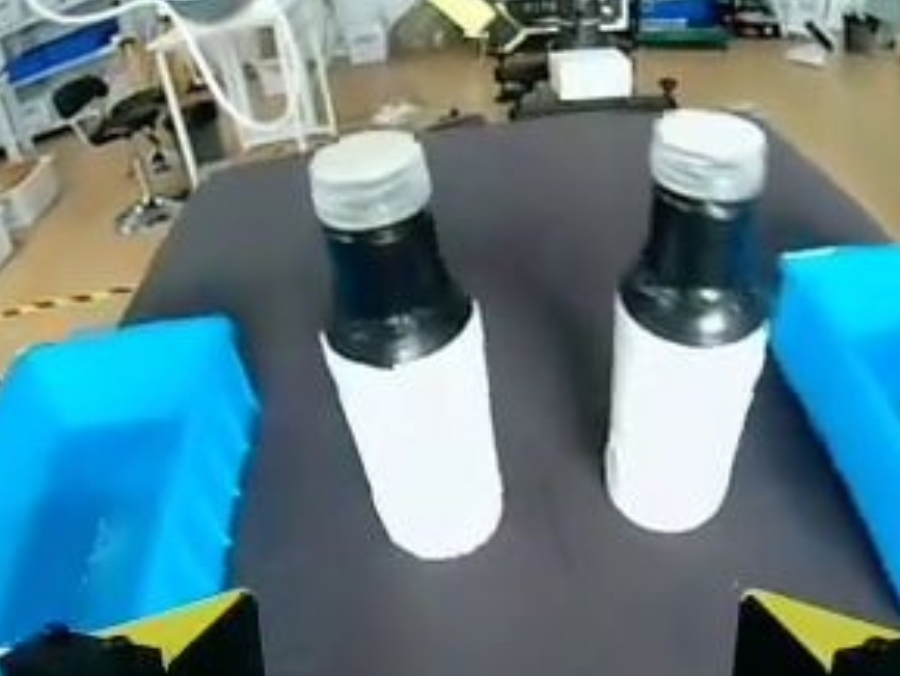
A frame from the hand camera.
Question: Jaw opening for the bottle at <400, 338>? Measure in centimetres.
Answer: roughly 5.8 centimetres

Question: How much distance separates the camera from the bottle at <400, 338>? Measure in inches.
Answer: It's roughly 9.0 inches from the lens.

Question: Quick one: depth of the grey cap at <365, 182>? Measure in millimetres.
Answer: Depth: 197 millimetres.

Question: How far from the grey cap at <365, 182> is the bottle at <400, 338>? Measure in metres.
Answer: Estimated: 0.058 metres.

